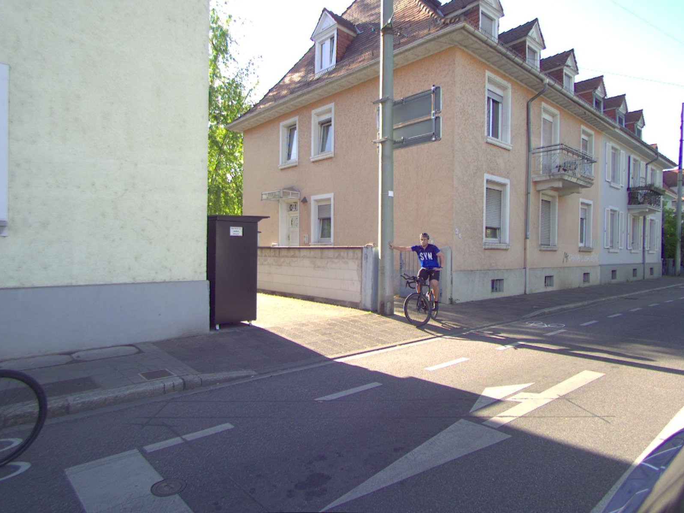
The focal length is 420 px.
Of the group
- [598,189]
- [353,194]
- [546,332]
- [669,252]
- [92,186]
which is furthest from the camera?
[669,252]

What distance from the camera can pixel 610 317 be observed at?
10.7 m

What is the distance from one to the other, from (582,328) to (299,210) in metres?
11.3

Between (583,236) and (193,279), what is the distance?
1838 centimetres

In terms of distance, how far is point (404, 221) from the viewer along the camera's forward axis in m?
13.6

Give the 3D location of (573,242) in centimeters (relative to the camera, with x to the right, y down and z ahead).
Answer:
(978, -59, 1871)

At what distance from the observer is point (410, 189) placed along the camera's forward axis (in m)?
13.5

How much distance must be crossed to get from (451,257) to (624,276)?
649 inches

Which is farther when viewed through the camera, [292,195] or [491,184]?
[292,195]

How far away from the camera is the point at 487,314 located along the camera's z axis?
34.8 ft

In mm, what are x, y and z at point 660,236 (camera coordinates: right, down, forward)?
(20609, -1262, 29066)

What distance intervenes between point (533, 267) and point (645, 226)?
15.4 meters

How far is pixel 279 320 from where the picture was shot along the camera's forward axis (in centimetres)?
826

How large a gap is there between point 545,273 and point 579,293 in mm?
1273

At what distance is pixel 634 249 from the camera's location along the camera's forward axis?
2508 centimetres

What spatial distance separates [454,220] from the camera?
40.8 feet

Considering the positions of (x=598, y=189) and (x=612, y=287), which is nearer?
(x=612, y=287)

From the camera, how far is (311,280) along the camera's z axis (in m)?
11.6

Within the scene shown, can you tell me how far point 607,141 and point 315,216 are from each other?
1521cm

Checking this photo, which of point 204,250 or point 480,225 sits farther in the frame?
point 480,225

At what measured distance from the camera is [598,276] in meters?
20.8

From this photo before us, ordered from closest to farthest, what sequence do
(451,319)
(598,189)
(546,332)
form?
(546,332) < (451,319) < (598,189)

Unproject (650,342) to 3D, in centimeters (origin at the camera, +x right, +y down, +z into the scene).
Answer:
(537, 144, 782)
